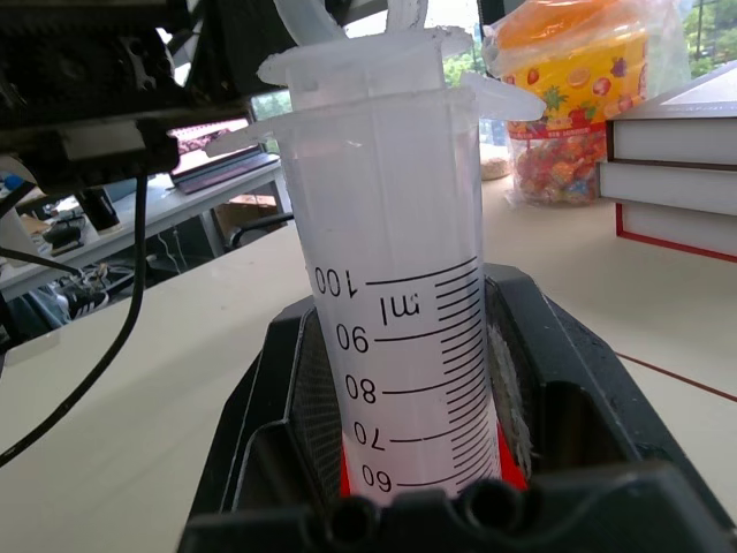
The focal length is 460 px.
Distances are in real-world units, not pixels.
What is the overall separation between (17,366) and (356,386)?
1.670 feet

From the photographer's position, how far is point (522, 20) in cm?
41.2

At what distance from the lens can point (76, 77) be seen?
108mm

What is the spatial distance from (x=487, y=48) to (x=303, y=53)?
449 mm

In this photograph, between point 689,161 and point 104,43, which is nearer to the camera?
point 104,43

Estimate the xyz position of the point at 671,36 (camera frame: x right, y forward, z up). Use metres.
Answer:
(0.284, 0.410, 0.221)

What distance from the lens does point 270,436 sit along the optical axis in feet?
0.203

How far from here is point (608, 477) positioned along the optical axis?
55 mm

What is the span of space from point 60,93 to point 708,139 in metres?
0.370

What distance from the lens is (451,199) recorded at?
7.2cm

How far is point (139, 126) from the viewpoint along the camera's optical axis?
0.414 ft

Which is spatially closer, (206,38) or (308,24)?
(308,24)

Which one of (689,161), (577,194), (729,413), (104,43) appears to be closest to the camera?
(104,43)

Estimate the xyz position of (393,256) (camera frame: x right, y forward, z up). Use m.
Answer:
(0.005, 0.072, 0.003)

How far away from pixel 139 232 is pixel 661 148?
1.177ft

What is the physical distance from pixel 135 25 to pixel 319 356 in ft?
0.314

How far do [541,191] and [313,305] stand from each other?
1.446 feet

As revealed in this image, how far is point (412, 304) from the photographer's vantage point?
0.073 m

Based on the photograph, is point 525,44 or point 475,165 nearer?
point 475,165

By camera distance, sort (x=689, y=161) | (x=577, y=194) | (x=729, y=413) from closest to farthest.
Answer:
(x=729, y=413) → (x=689, y=161) → (x=577, y=194)

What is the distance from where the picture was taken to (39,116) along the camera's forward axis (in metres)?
0.107

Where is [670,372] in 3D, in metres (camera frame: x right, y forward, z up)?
(0.169, 0.245, -0.052)

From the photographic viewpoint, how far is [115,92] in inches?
4.46
